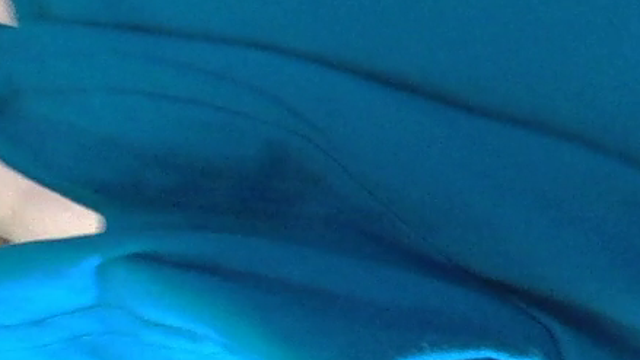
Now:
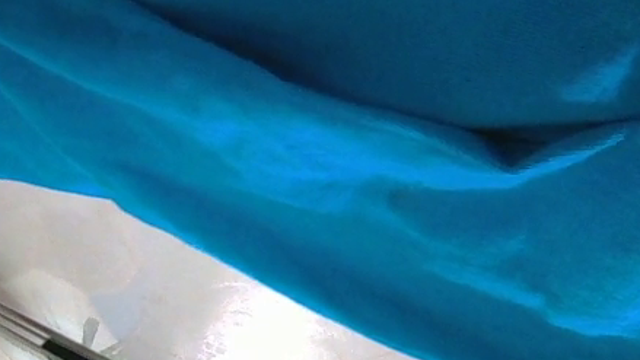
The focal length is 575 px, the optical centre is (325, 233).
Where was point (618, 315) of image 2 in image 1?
out of view
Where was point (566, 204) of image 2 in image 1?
out of view
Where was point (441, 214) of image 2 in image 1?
out of view
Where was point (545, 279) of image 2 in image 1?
out of view
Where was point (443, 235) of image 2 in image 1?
out of view
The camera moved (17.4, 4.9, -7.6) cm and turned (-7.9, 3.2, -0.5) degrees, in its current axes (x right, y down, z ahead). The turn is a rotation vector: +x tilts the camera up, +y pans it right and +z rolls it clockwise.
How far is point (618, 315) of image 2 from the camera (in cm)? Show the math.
In image 1: out of view, so can't triangulate
Estimated depth ≈ 12.0 cm
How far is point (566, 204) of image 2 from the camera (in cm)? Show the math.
In image 1: out of view, so can't triangulate
Estimated depth ≈ 11.2 cm
